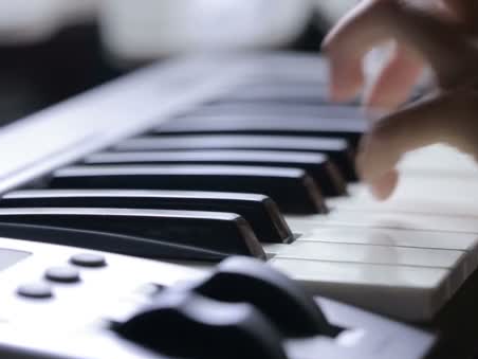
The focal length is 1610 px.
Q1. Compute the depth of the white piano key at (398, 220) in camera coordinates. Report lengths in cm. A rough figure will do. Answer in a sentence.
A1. Looking through the camera, the white piano key at (398, 220) is about 38 centimetres away.

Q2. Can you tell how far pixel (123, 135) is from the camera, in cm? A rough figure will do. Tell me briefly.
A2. The depth of pixel (123, 135) is 46 centimetres.

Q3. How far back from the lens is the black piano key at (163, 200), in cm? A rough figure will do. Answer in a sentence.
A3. From where the picture was taken, the black piano key at (163, 200) is about 38 centimetres away.

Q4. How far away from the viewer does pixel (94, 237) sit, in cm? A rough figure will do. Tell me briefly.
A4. Pixel (94, 237) is at a depth of 36 centimetres.

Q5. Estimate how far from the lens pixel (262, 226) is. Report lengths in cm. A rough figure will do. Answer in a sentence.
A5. By my estimate, pixel (262, 226) is 37 centimetres from the camera.

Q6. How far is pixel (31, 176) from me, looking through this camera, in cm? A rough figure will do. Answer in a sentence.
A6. By my estimate, pixel (31, 176) is 41 centimetres from the camera.

